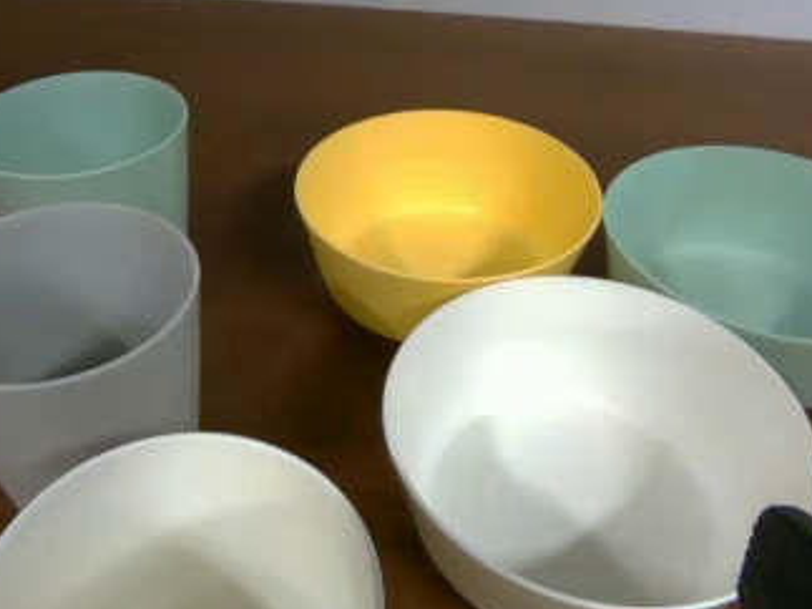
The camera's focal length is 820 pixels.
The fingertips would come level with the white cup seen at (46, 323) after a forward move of 15 cm.
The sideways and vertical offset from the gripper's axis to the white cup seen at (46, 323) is 10 cm left and 6 cm down.
